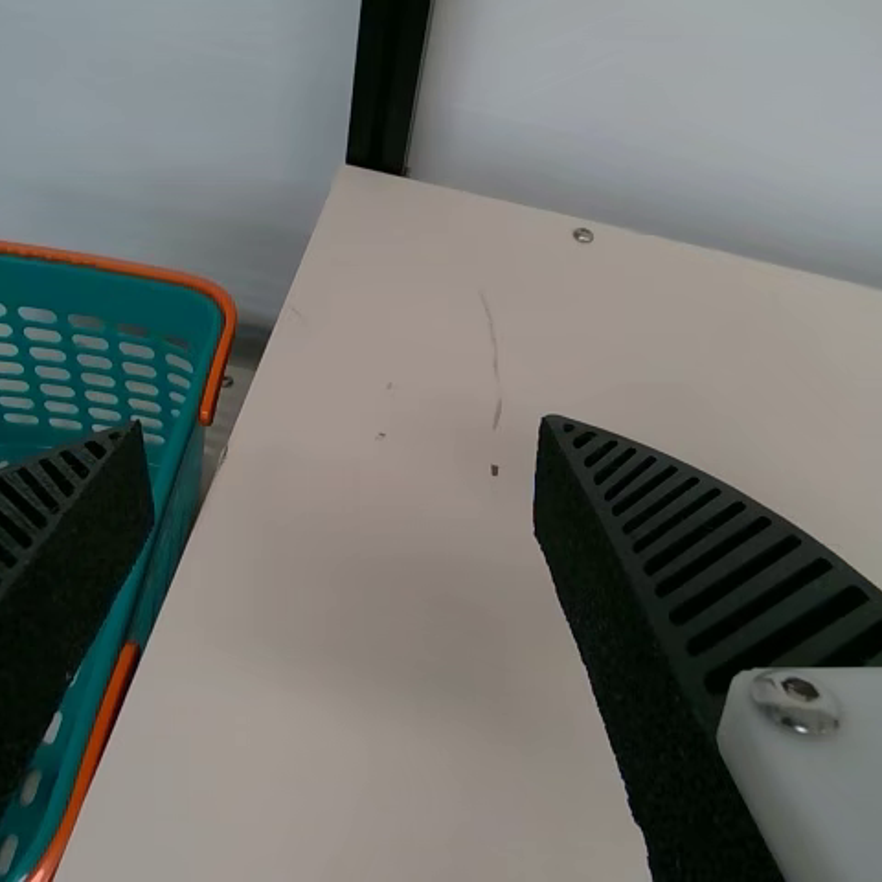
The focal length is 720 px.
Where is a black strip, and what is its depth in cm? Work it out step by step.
Location: (392, 37)
Edge pixels: (356, 80), (418, 88)
Size in pixels = √((418 − 356)² + (88 − 80)²) = 63 px
Physical size ≈ 3.9 cm
Distance from the camera = focal length × physical size / size in pixels = 720 × 3.9 / 63 = 44.6 cm
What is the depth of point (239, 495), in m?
0.328
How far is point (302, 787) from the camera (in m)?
0.261
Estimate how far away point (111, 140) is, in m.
0.564
